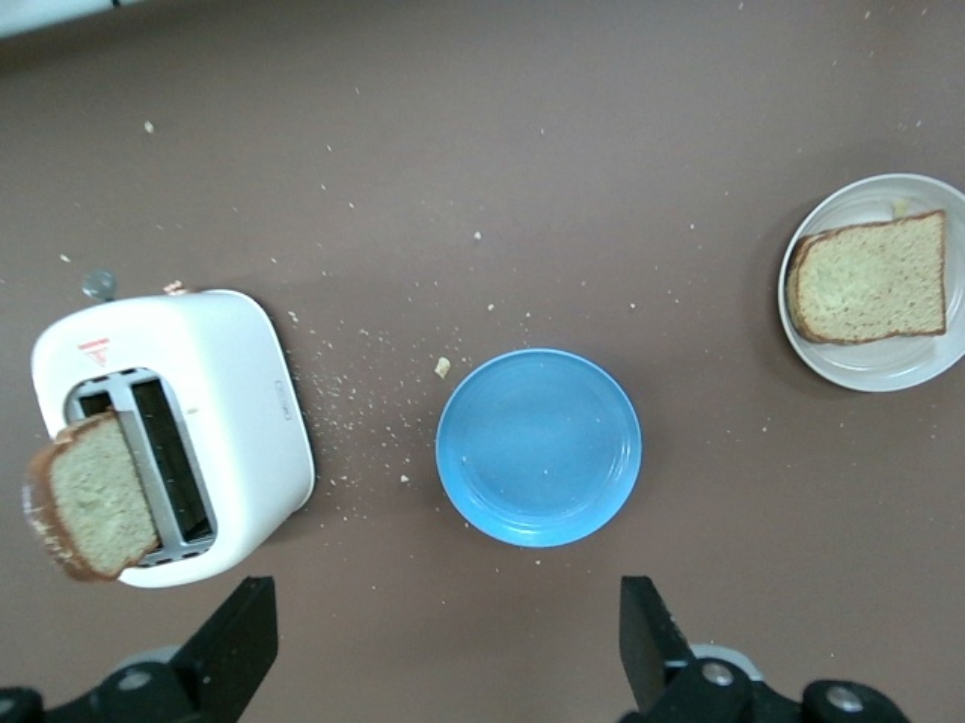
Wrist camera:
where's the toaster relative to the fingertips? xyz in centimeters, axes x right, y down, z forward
(-20.6, -6.2, 25.7)

